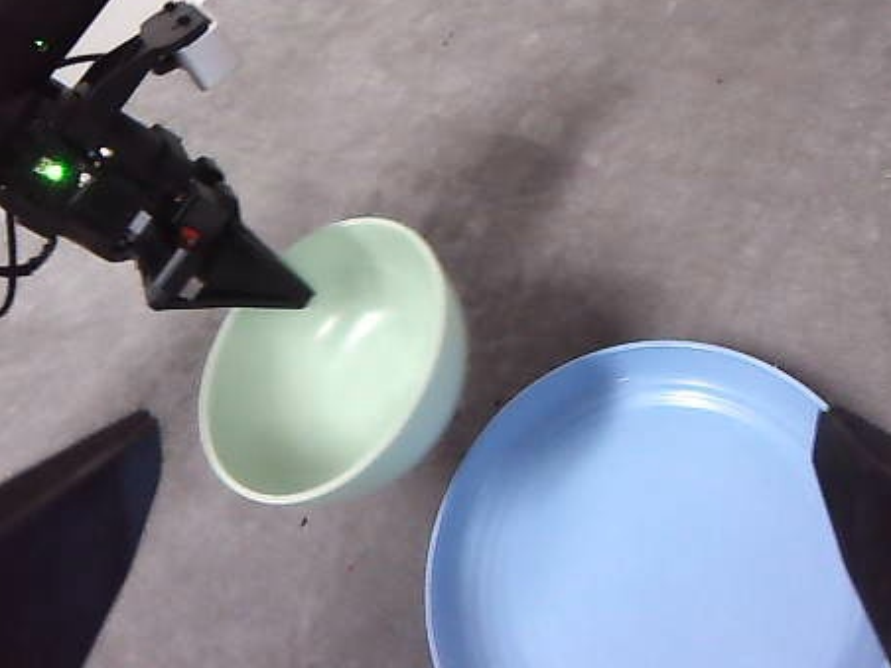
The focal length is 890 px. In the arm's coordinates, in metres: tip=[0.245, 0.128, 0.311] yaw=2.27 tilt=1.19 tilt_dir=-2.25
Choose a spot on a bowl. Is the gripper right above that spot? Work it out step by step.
Bowl: at (334, 361)
Going straight down, the gripper lands: below the picture
Offset right in the picture ≈ -0.182 m
Offset up in the picture ≈ 0.199 m
Picture right, in the arm's axes = (cos(yaw), sin(yaw)) = (cos(2.27), sin(2.27)) = (-0.644, 0.765)
Picture up, in the arm's axes = (-sin(yaw), cos(yaw)) = (-0.765, -0.644)
Move = offset right × picture right + offset up × picture up = -0.182 × (-0.644, 0.765) + 0.199 × (-0.765, -0.644) = (-0.035, -0.267) m
Goal = tip + move = (0.245, 0.128) + (-0.035, -0.267) = (0.210, -0.139) m
Length of the move = √((-0.035)² + (-0.267)²) = 0.269 m
Lined up (within 0.02 m)? 0.269 ≥ 0.02, so no
